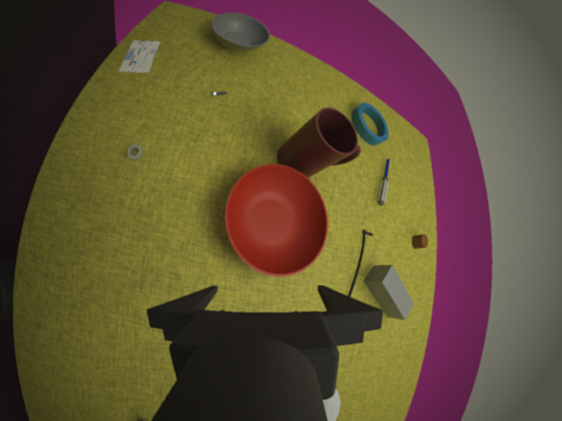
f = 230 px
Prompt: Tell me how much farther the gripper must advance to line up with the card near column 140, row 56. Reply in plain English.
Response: Counting only the direction the gripper points, the card near column 140, row 56 is ahead of the jaw tips by 4 inches.

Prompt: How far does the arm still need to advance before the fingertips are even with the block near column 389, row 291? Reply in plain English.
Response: In the pointing direction, the distance still to close between the jaws and the block near column 389, row 291 is 7 inches.

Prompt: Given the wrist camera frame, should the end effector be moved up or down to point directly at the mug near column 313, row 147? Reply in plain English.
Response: Seen from the hand camera, aiming at the mug near column 313, row 147 calls for a shift up.

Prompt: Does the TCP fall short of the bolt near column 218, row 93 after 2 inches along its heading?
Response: yes

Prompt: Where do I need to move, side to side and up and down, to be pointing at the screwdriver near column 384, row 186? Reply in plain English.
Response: The lateral and vertical move bringing the gripper in line with the screwdriver near column 384, row 186 is 9 inches right and 5 inches up.

